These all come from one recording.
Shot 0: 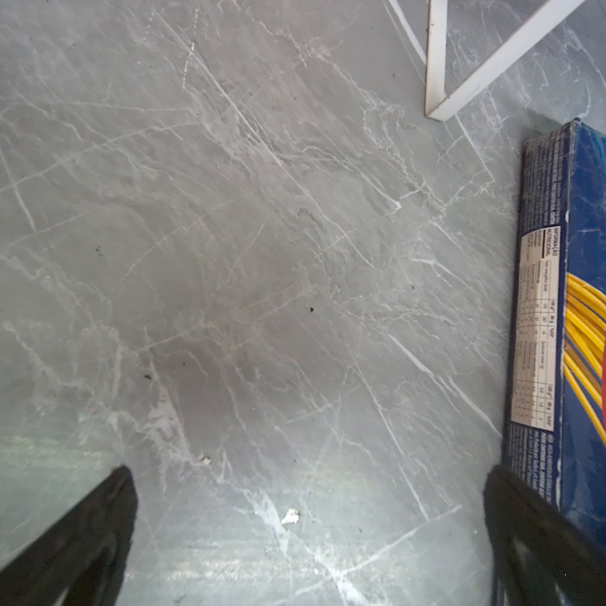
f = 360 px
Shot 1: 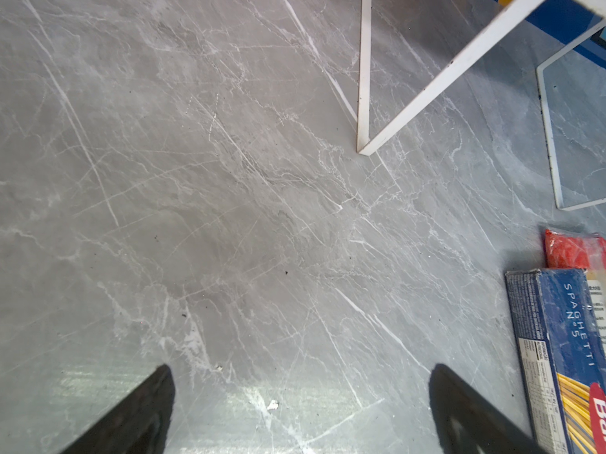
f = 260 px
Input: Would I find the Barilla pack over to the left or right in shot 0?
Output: right
